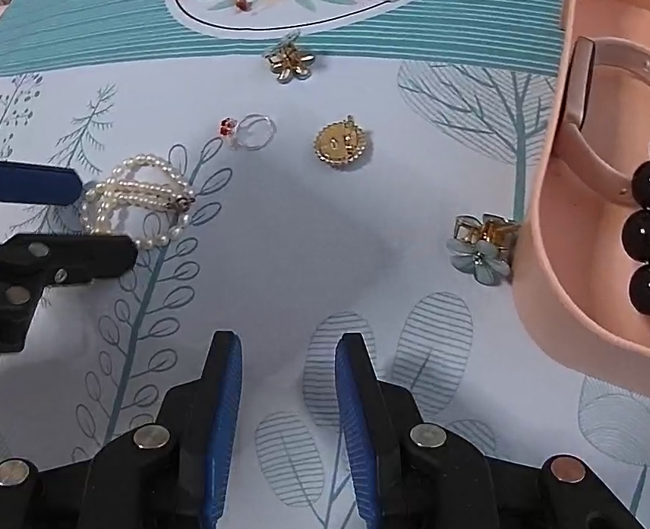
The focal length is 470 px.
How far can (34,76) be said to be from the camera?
0.856 feet

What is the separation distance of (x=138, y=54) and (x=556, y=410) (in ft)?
0.868

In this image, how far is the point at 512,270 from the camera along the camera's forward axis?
0.142 metres

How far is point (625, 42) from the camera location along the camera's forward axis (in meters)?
0.136

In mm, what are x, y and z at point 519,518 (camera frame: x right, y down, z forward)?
(35, 45, 68)

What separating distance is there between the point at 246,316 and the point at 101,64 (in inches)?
7.52

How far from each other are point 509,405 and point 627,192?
0.258 feet

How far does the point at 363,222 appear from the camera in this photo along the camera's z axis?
0.163 metres

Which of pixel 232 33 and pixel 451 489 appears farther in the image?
pixel 232 33

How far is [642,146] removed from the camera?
141mm

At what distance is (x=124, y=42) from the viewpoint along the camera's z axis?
24.0 cm

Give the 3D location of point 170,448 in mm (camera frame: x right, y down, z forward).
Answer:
(-26, 32, 73)

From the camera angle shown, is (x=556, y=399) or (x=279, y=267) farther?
(x=279, y=267)

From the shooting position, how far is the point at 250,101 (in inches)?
7.70

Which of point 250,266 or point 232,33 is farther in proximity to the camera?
point 232,33

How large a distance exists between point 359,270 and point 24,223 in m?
0.180

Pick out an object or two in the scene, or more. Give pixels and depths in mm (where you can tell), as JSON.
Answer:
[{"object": "gold round brooch", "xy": [342, 147], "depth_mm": 171}, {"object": "flower clip", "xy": [481, 248], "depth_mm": 144}, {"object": "pink tray", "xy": [555, 199], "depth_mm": 143}, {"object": "black bead bracelet", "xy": [645, 236]}, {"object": "red-stone ring", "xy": [247, 131]}]

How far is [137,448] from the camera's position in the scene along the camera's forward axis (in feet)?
0.235
